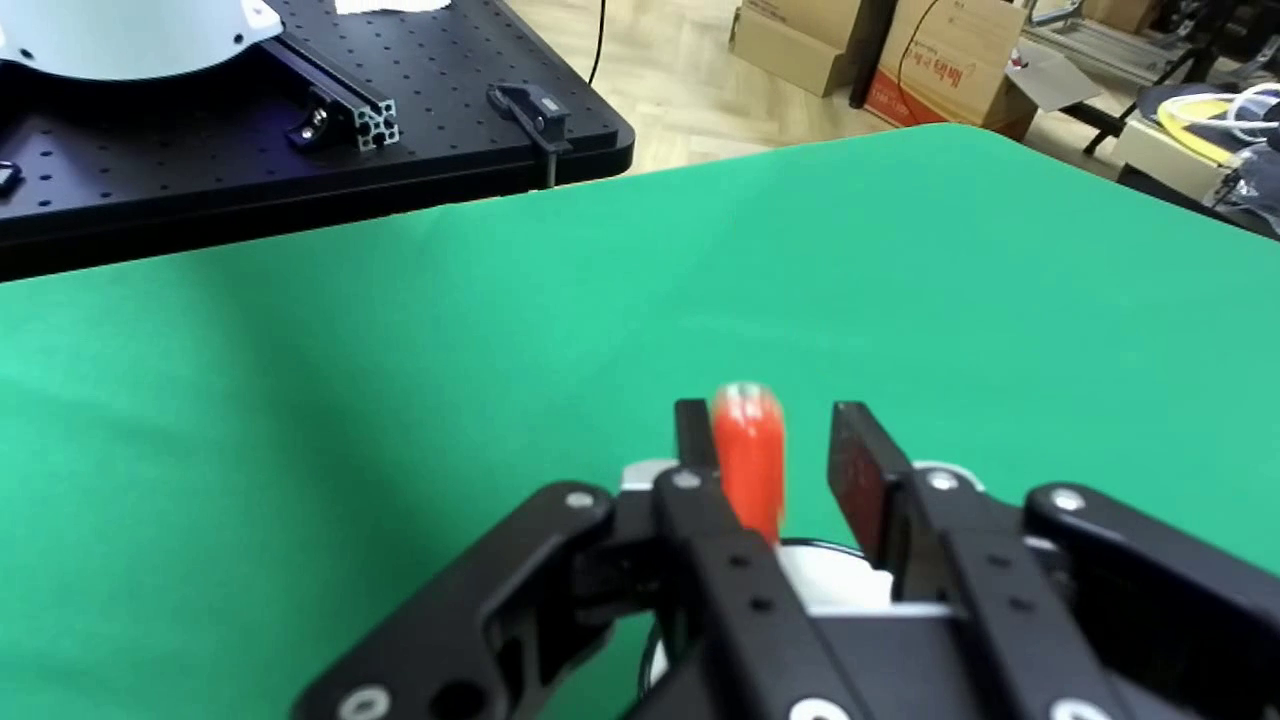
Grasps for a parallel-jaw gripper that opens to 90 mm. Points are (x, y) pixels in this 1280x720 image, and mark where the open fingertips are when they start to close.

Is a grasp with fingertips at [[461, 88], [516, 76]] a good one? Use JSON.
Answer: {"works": false, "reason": "misses"}

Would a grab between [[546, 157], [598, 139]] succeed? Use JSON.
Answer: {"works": false, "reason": "misses"}

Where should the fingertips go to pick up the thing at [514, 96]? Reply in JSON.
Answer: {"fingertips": [[494, 124], [562, 94]]}

